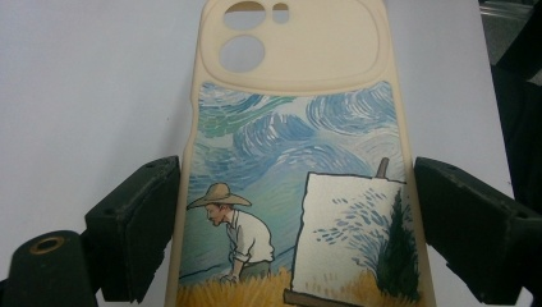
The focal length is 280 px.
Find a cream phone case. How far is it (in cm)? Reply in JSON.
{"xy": [299, 233], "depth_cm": 7.9}
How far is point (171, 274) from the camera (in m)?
0.076
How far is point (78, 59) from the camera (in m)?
0.232
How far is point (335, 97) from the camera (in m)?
0.094
